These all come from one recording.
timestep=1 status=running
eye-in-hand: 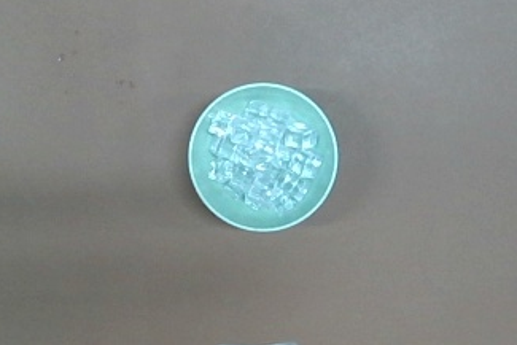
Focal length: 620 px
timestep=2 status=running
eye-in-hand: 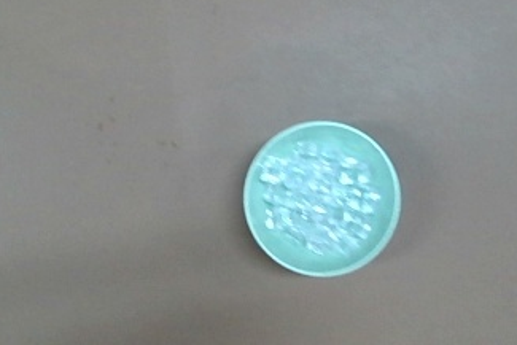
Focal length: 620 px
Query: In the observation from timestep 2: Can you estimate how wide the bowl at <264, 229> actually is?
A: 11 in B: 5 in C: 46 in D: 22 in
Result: B
